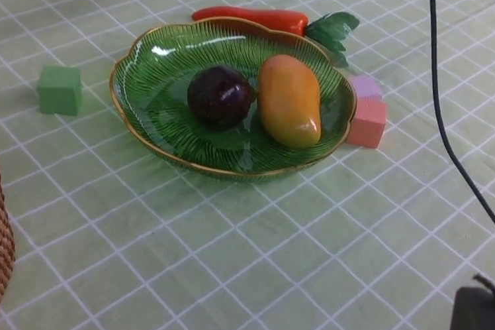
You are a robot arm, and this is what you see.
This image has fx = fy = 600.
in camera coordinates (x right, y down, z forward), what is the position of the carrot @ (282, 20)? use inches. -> (0.9, -7.2, 27.3)
